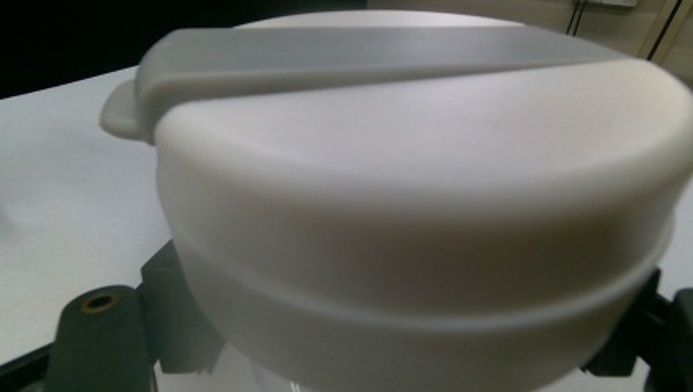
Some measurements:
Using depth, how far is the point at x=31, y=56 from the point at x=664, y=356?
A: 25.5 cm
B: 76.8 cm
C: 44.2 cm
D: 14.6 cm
B
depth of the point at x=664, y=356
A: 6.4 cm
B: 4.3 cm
A
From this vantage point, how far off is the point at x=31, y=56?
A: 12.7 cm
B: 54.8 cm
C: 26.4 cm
B
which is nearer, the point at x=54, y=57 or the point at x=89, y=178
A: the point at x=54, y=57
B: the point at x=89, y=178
B
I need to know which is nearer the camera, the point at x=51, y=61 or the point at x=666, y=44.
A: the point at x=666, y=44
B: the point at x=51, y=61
B
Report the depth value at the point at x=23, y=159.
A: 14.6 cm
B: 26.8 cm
B
